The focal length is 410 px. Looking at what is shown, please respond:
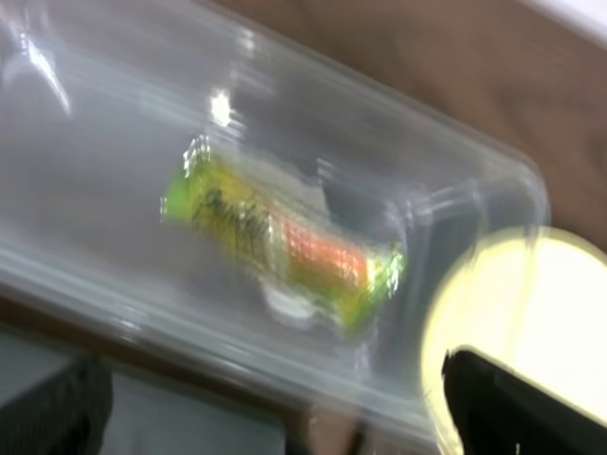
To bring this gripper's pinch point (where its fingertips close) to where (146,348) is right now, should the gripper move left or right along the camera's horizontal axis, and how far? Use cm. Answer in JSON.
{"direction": "left", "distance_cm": 8.6}

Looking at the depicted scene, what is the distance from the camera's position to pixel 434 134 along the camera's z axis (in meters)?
0.32

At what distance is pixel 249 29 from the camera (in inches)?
11.50

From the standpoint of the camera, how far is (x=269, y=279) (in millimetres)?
240

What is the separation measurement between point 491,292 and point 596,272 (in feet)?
0.26

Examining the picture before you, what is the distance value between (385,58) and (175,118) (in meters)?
0.17

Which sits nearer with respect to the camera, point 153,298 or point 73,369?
point 73,369

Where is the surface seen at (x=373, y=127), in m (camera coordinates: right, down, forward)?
(0.051, -0.074, 0.305)

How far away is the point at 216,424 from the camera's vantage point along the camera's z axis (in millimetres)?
248

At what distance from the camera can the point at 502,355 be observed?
296mm

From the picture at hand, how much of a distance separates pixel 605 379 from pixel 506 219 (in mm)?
136

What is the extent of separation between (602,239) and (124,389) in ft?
1.20

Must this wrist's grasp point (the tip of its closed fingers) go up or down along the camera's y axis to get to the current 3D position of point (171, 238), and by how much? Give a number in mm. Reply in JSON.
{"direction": "up", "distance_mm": 27}

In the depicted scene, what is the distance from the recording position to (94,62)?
0.26 metres

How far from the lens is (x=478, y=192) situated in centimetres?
31.7

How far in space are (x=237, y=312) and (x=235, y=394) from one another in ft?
0.17

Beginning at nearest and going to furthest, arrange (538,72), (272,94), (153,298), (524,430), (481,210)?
(524,430) → (153,298) → (272,94) → (481,210) → (538,72)

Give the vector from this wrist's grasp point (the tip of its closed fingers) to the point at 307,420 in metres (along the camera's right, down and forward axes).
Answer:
(0.010, 0.090, 0.168)

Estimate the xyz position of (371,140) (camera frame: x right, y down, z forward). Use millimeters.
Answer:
(48, -63, 302)

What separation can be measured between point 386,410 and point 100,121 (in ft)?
0.87

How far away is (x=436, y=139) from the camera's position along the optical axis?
0.32 metres

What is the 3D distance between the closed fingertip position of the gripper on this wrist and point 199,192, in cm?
14.4

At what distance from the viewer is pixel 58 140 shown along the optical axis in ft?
0.81

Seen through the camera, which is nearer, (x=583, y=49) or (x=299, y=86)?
(x=299, y=86)

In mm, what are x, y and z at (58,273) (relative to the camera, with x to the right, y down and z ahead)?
(-148, 28, 237)

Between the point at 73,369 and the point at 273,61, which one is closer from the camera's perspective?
the point at 73,369

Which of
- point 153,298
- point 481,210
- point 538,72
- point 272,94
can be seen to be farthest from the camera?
point 538,72
